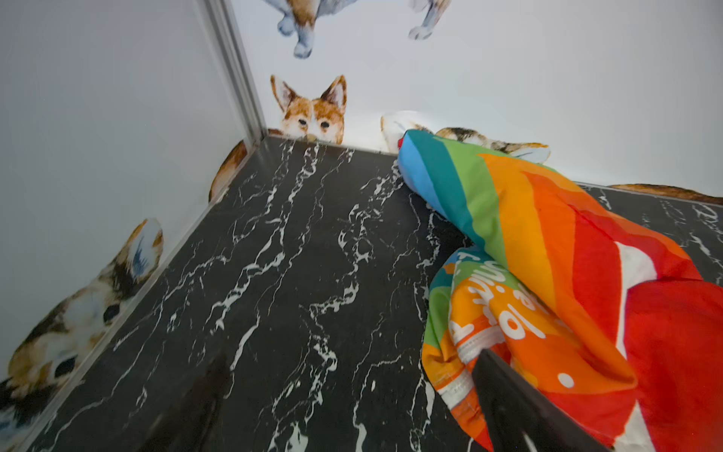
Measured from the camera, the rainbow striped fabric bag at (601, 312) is 0.20 metres away.
